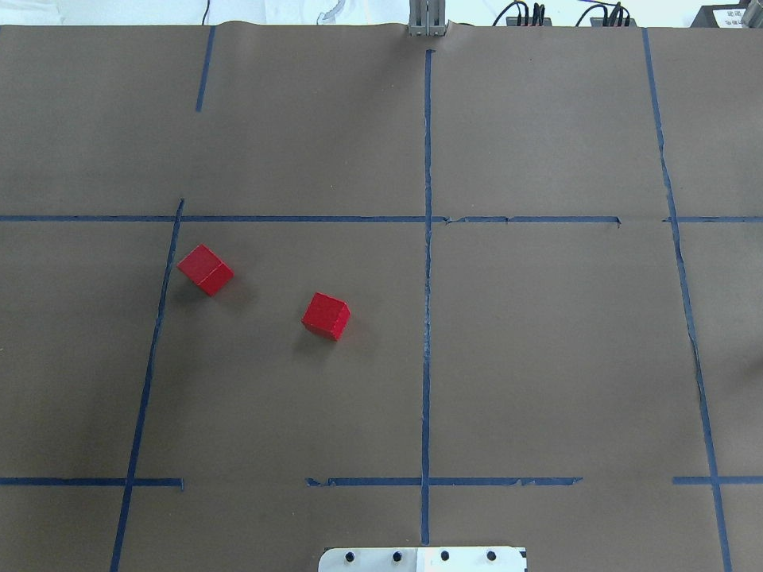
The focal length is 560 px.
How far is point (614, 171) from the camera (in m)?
0.93
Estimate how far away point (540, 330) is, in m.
0.83
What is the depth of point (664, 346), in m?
0.82
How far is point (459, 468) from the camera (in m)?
0.76
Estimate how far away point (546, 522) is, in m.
0.74
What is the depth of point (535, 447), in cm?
77.4
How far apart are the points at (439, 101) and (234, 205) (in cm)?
39.3
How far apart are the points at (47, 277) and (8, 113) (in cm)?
33.8
